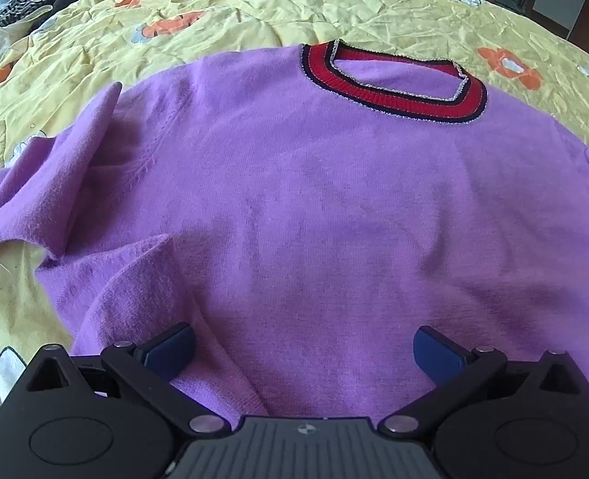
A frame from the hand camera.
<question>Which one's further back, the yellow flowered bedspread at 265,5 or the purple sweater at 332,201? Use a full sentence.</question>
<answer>Comparing how far the yellow flowered bedspread at 265,5 and the purple sweater at 332,201 are from the camera, the farther is the yellow flowered bedspread.</answer>
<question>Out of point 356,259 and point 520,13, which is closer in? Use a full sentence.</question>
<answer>Of point 356,259 and point 520,13, the lower depth value goes to point 356,259.</answer>
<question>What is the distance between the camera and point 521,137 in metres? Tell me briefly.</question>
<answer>The z-distance from the camera to point 521,137 is 0.236 m.</answer>
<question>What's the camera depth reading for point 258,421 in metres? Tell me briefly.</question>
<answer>The scene depth at point 258,421 is 0.060 m.</answer>
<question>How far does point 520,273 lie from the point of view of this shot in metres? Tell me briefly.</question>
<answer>Point 520,273 appears at a camera distance of 0.167 m.</answer>
